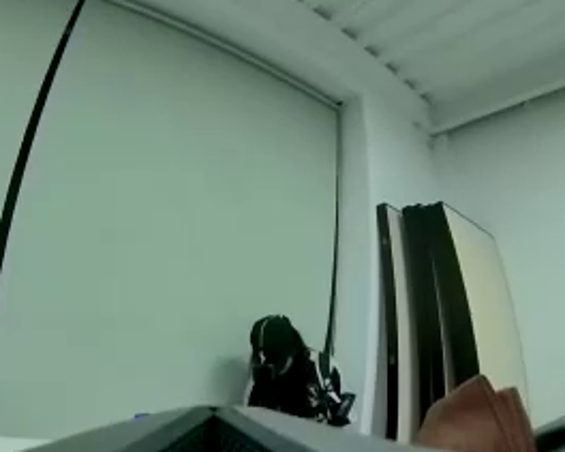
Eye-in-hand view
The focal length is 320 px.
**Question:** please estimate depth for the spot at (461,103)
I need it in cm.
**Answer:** 253.6

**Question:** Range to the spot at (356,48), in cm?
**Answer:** 211.5

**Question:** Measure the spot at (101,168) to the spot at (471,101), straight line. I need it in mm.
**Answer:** 2731

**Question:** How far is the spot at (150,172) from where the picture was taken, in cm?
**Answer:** 129.7

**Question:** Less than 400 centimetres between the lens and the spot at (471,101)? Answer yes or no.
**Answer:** Yes

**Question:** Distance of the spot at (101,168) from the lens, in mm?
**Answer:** 1153

